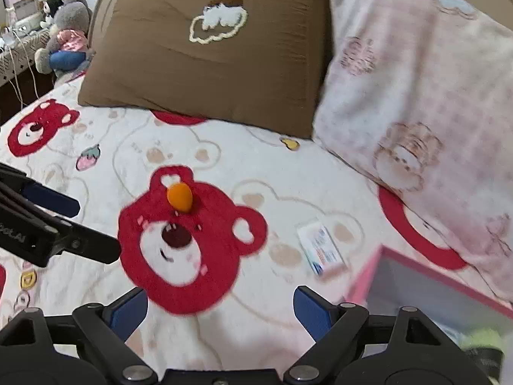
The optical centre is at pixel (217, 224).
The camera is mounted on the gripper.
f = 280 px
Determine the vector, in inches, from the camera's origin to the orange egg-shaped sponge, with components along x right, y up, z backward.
(-2.5, 1.8, -17.0)
